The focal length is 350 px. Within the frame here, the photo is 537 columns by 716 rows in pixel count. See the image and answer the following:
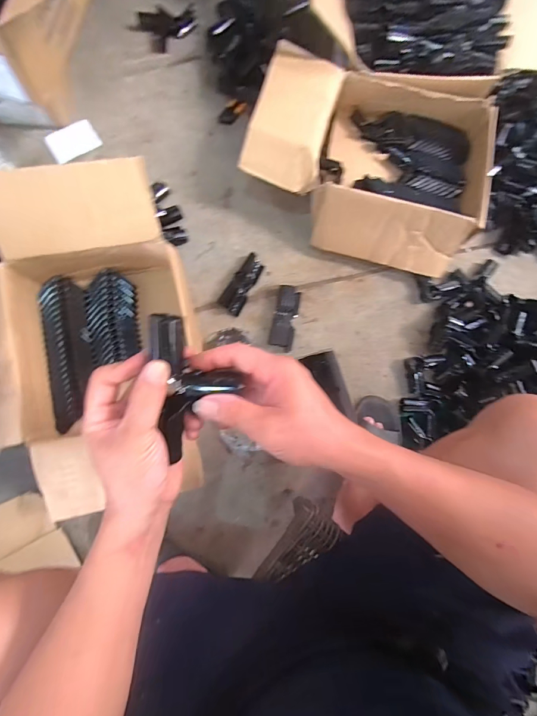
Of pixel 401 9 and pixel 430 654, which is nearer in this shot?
pixel 430 654

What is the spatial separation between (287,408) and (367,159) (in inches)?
28.77

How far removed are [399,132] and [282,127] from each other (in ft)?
1.039

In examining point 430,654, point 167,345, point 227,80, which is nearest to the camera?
point 167,345

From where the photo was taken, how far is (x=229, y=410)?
288 millimetres

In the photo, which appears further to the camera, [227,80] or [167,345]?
[227,80]

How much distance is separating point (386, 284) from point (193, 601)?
687 mm

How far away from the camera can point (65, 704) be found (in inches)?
10.29

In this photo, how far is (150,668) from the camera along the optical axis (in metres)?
0.364

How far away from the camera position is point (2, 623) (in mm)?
319

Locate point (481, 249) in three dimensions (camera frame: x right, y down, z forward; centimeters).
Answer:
(51.2, -25.9, 84.2)

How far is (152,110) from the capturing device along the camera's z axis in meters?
0.824

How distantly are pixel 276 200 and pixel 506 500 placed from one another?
2.524 feet

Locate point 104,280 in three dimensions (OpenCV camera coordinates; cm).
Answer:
(-32.9, -15.5, 69.9)

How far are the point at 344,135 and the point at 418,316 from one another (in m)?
0.448

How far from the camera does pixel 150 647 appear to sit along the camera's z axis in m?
0.373

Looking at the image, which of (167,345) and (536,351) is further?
(536,351)

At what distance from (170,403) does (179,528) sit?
0.508 m

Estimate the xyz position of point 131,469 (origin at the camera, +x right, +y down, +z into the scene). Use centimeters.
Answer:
(-11.0, 9.0, 27.7)

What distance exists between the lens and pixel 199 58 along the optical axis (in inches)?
33.21

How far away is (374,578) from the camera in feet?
1.453

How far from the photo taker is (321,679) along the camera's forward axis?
37.7cm

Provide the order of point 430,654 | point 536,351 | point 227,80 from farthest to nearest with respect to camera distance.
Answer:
1. point 227,80
2. point 536,351
3. point 430,654
